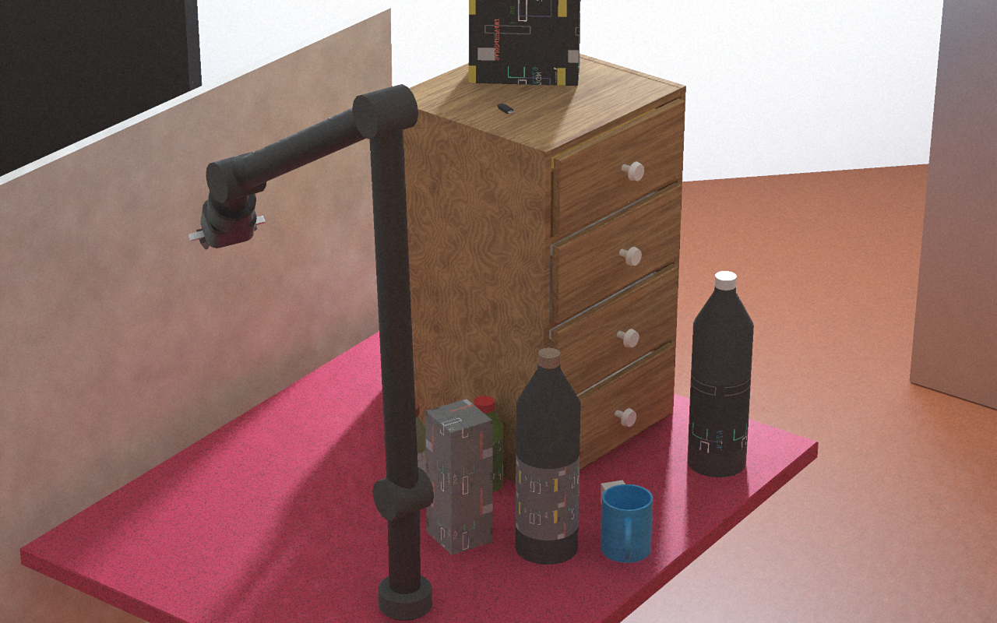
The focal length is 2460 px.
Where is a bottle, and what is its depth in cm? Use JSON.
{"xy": [720, 382], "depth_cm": 357.3}
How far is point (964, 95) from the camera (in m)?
5.109
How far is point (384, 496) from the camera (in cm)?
324.0
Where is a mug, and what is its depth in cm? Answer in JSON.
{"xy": [626, 523], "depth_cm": 339.2}
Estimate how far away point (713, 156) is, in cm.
641.7
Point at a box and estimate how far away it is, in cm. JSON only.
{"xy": [459, 476], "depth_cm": 340.4}
